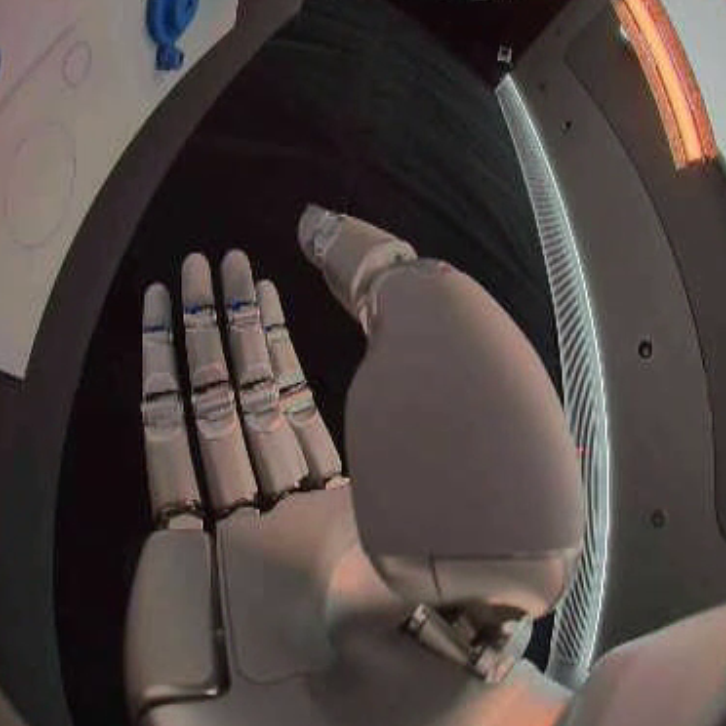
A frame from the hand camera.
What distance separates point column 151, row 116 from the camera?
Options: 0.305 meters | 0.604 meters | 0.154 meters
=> 0.154 meters
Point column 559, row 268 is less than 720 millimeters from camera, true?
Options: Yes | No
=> No
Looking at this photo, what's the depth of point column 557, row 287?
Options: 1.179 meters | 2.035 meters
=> 1.179 meters
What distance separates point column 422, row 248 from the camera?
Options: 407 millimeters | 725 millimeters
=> 725 millimeters
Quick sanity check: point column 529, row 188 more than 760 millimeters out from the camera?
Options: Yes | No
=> Yes
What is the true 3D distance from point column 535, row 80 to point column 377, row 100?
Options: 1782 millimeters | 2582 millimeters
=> 1782 millimeters
